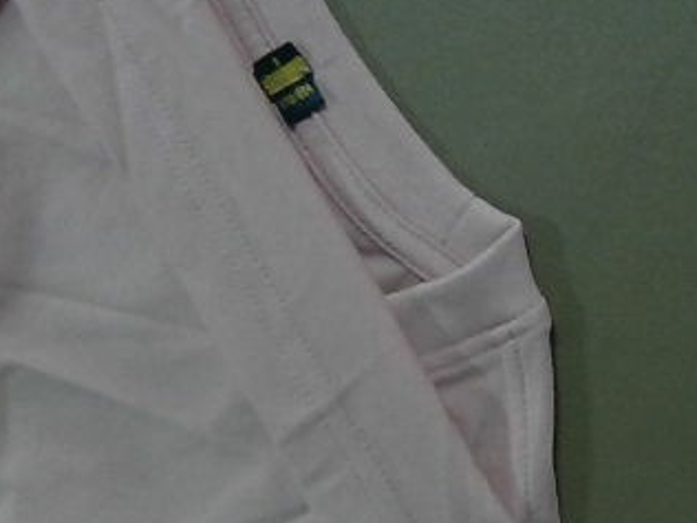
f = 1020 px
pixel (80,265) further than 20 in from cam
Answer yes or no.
no
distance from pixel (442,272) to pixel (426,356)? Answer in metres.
approximately 0.020 m
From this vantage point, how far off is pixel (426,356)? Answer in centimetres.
approximately 24.0 cm
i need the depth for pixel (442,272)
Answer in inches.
approximately 9.3 in
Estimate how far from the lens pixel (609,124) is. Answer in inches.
approximately 8.9 in
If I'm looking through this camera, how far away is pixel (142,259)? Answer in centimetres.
approximately 25.6 cm
